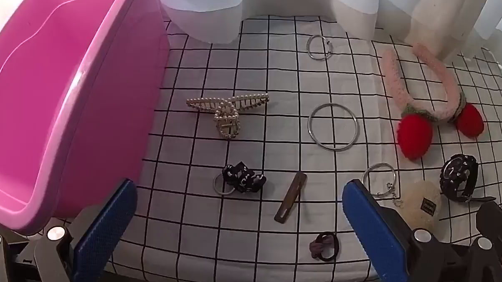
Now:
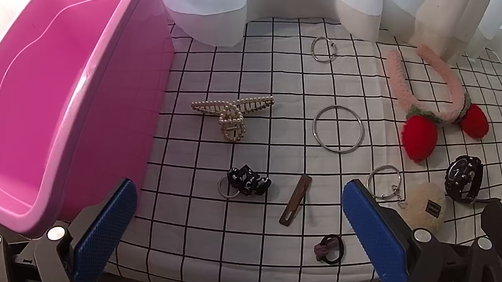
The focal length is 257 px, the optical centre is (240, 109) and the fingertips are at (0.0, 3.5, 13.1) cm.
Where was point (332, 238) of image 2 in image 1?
[327, 235]
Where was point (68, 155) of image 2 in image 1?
[63, 152]
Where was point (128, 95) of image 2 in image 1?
[123, 92]
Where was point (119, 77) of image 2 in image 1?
[114, 73]
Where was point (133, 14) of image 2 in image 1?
[129, 10]
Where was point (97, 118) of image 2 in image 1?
[91, 114]
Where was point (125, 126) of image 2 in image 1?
[121, 122]
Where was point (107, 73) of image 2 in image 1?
[102, 70]
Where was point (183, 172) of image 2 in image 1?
[178, 169]
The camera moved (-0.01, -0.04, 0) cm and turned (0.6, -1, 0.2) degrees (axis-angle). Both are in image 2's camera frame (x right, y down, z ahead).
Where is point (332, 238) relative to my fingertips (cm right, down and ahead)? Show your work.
In image 1: (327, 235)
Lens distortion: too large to triangulate
Depth by eye: about 26.1 cm
Right of the camera: about 10.7 cm
Down from the camera: about 15.2 cm
From the fingertips = (right, down, depth) - fingertips = (10.7, 15.2, 26.1) - (0.0, 3.5, 13.1) = (10.7, 11.7, 13.0) cm
Is that point where the fingertips would close? no
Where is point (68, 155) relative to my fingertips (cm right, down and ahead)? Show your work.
In image 1: (63, 152)
Lens distortion: too large to triangulate
Depth by eye: about 14.9 cm
Right of the camera: about -12.1 cm
Down from the camera: about 3.2 cm
From the fingertips = (right, down, depth) - fingertips = (-12.1, 3.2, 14.9) - (0.0, 3.5, 13.1) = (-12.1, -0.3, 1.8) cm
Is that point where the fingertips would close? no
